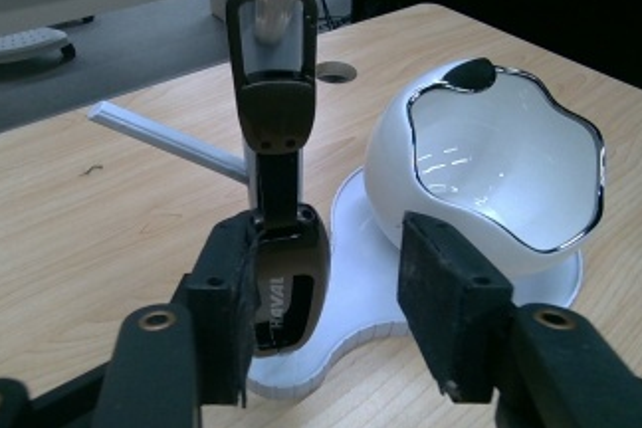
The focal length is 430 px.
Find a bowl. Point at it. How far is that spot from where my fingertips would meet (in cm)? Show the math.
Where the fingertips would meet: at (324, 248), depth ≈ 11.2 cm
Bowl: at (484, 157), depth ≈ 29.4 cm
Ahead = object depth − fingertip depth = 29.4 − 11.2 = 18.2 cm
Right of the fingertips ≈ 12.8 cm
Down from the fingertips ≈ -5.2 cm
Distance = √(ahead² + right² + down²) = √(18.2² + 12.8² + (-5.2)²) = 22.8 cm
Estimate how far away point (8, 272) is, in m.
0.282
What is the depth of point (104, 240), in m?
0.301
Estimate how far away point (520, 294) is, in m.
0.259
